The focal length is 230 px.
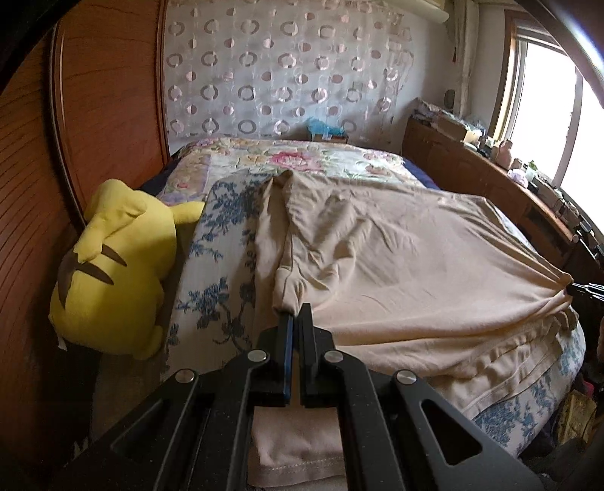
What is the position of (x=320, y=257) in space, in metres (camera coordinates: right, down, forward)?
(0.023, 0.002, 0.218)

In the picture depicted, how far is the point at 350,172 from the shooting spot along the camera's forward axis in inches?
43.79

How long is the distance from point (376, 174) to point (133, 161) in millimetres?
1158

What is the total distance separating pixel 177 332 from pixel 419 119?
8.179ft

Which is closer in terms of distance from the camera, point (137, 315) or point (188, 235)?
point (137, 315)

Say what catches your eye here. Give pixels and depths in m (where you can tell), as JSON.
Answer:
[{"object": "yellow plush toy", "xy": [113, 272], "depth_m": 0.320}, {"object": "wooden sideboard", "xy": [472, 166], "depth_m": 1.276}, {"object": "beige garment", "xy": [415, 257], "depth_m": 0.246}, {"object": "floral quilt", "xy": [302, 159], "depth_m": 1.169}, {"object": "wooden headboard", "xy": [106, 94]}, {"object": "bed", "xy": [227, 242], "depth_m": 0.248}]

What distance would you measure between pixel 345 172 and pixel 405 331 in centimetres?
107.0

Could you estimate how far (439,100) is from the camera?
5.679 feet

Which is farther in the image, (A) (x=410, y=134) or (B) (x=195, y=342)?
(A) (x=410, y=134)

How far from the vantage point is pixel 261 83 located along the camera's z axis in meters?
1.567

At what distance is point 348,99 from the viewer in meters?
1.740

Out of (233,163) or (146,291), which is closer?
(146,291)

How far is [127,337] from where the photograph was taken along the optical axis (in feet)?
1.038

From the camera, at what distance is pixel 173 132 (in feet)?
5.607

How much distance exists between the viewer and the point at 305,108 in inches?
70.17

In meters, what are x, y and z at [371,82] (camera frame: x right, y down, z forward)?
(0.685, -1.565, 1.613)

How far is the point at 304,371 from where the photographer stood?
0.253 feet

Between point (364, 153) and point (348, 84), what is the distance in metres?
0.902
